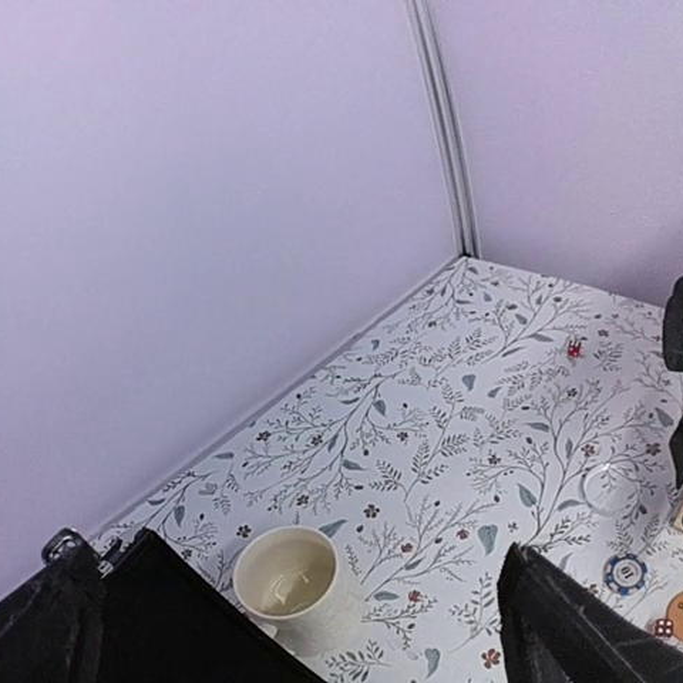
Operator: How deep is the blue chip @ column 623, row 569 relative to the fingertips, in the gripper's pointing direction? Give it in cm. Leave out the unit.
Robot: 14.3
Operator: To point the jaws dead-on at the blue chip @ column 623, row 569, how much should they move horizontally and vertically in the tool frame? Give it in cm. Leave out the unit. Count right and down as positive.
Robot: (+28.4, +23.8)
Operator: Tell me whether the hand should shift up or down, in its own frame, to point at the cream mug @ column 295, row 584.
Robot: down
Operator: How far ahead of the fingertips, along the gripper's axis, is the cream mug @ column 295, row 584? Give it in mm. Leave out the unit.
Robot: 212
